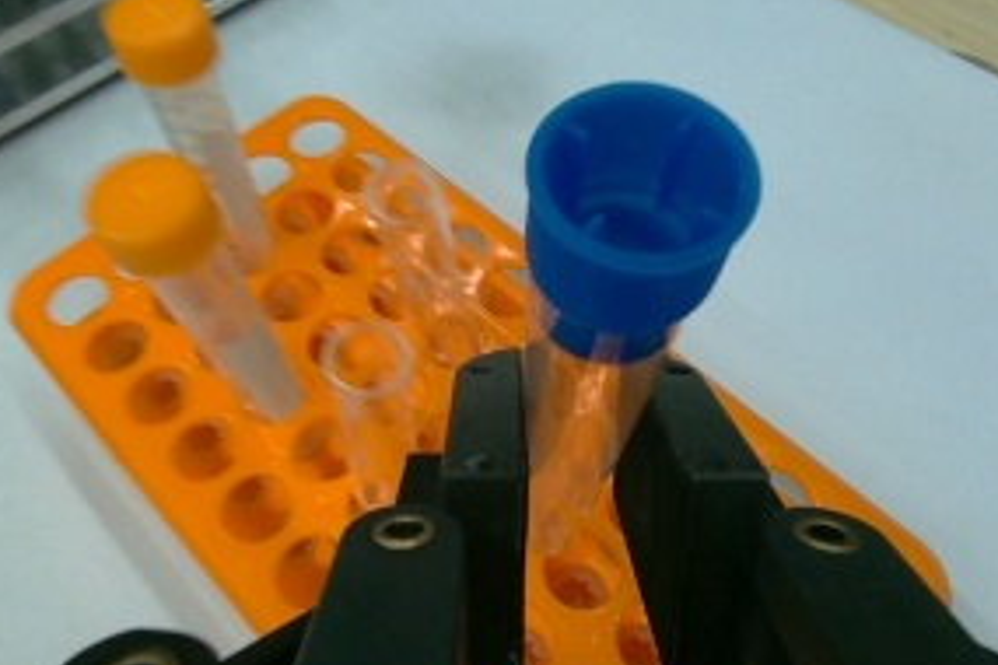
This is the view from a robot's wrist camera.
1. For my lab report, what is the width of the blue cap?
1.6 centimetres.
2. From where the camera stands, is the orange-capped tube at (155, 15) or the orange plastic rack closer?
The orange-capped tube.
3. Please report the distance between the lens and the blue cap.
6.1 centimetres.
